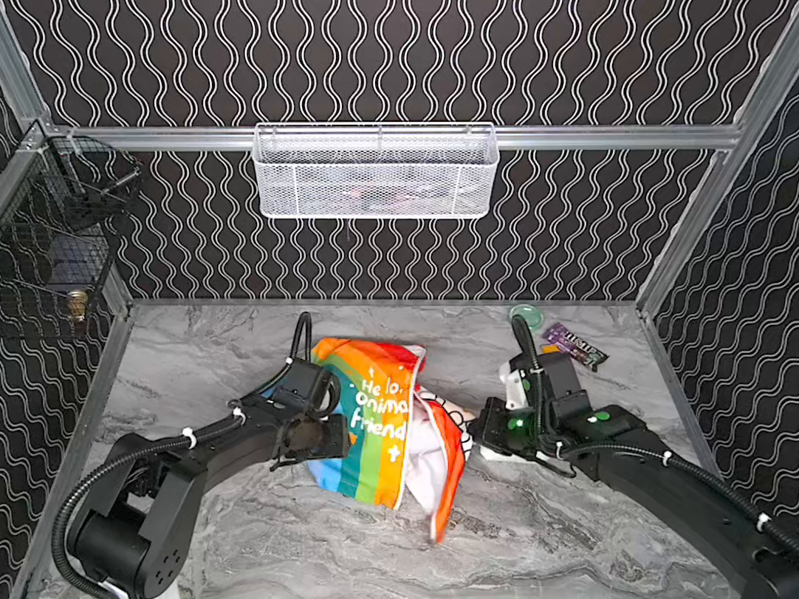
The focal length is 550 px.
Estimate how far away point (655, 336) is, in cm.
123.4
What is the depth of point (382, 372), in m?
0.98
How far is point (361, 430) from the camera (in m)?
0.94
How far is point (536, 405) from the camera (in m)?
0.69
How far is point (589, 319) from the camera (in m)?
1.20
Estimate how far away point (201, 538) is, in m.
0.89
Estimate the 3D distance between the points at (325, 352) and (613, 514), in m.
0.57
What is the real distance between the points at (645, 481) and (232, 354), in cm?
81.2
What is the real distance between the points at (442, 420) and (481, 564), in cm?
23.3
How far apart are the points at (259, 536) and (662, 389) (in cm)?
81.1
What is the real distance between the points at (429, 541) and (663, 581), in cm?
36.7
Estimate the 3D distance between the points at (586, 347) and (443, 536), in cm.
51.2
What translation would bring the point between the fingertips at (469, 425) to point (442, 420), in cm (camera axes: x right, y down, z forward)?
-3.9, -0.6, 1.7
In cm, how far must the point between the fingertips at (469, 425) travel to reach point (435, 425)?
5.5
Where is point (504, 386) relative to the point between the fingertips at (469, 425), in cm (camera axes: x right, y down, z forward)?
3.8, -6.5, -6.6
